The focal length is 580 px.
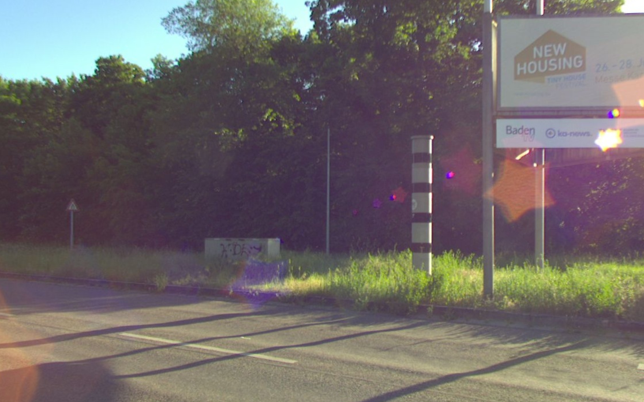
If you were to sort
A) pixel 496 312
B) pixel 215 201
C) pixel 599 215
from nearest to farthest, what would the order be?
pixel 496 312, pixel 599 215, pixel 215 201

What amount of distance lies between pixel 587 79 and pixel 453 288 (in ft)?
12.6

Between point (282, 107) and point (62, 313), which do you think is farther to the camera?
point (282, 107)

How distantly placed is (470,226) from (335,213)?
11.2m

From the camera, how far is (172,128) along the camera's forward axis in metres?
36.0

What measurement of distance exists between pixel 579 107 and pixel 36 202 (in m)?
44.8

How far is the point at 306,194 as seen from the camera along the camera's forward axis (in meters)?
33.3

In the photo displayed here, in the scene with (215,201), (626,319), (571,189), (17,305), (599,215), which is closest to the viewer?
(626,319)

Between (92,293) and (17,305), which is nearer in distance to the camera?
(17,305)

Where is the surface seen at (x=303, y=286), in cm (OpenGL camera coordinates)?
(-34, -158, -1084)

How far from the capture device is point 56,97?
59.6 m

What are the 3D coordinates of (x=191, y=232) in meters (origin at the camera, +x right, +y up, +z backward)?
(-8.11, -1.89, -35.65)

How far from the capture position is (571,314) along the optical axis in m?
7.90

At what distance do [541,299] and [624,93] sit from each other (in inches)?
137

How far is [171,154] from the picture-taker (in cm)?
3393

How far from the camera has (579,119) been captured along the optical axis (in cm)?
905

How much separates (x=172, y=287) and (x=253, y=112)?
23055 mm

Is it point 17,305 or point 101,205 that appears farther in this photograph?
point 101,205

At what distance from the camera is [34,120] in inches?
2168

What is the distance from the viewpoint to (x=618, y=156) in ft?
33.7

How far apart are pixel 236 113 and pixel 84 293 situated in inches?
938

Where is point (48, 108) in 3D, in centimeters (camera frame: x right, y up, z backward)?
(-2690, 885, -5686)

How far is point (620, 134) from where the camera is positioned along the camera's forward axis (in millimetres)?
9028
